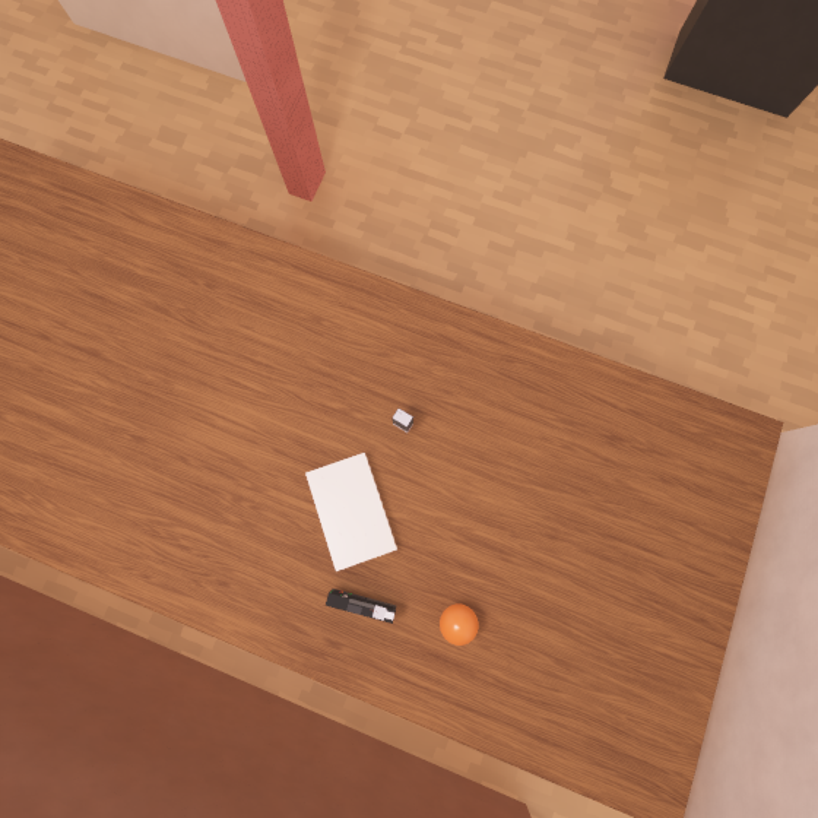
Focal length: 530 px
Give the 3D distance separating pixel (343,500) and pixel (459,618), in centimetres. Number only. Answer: 28.7
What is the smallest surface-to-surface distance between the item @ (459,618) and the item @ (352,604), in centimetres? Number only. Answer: 7.9
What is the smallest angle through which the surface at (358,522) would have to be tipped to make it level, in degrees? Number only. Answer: 0
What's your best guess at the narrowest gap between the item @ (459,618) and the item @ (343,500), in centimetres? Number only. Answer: 13.2
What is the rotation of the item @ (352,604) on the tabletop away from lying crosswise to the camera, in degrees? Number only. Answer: 14
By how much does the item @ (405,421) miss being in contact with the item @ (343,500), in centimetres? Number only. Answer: 7.8
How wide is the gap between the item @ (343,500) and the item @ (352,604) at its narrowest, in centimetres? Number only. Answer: 3.2
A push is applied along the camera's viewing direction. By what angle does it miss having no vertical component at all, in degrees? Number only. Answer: 78
